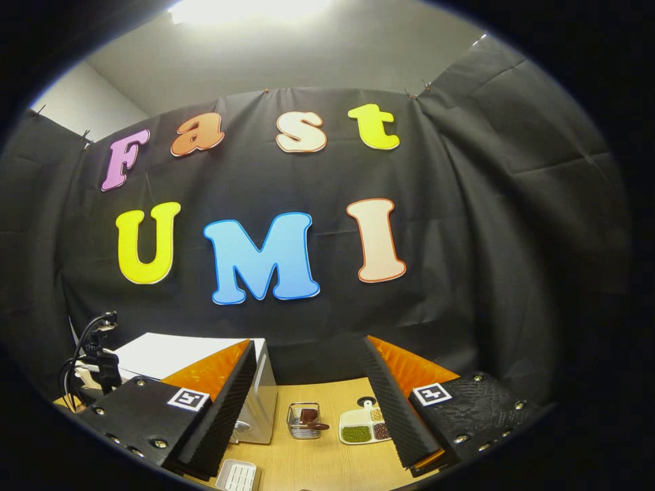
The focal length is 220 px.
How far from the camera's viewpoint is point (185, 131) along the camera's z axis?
0.610m

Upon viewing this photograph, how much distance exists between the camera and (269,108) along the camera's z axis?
68.3cm

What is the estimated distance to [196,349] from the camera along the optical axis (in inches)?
16.54

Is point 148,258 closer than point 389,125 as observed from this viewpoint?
Yes

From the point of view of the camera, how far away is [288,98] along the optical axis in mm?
702

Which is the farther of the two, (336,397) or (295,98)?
(295,98)

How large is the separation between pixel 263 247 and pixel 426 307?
59.7 centimetres

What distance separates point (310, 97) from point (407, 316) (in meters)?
1.043

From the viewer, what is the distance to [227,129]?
0.643 metres

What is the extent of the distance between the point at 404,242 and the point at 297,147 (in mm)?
521

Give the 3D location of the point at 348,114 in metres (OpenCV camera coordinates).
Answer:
(0.102, -0.599, 0.729)

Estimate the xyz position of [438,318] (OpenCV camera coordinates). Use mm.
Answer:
(404, 288, 670)

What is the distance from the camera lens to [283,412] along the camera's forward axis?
0.432 meters

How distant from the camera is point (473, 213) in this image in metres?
0.629

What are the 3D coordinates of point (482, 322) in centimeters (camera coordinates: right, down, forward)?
(55.9, 30.1, 58.4)

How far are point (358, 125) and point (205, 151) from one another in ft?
1.932

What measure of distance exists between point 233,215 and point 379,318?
604 millimetres

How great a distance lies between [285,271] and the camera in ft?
2.122

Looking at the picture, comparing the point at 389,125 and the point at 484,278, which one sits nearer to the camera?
the point at 484,278

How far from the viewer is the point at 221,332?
0.596m

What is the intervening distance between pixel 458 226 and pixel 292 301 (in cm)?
64.0
